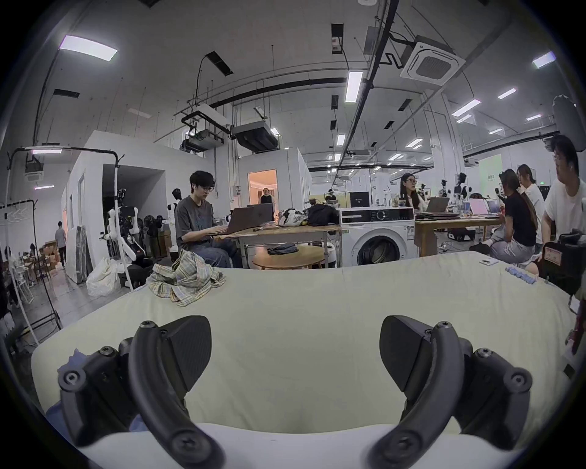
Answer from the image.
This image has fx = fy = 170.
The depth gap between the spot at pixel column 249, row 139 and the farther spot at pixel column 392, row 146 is 2.14 meters.
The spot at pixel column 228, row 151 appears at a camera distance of 5.48 meters.
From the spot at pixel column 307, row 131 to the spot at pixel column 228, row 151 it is 3.89 meters.
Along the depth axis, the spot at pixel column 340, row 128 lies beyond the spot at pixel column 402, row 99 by 2.29 meters.
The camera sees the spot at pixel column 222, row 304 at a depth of 0.55 meters.
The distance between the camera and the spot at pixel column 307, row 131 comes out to 7.22 meters.
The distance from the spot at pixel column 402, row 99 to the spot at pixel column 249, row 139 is 6.21 meters.
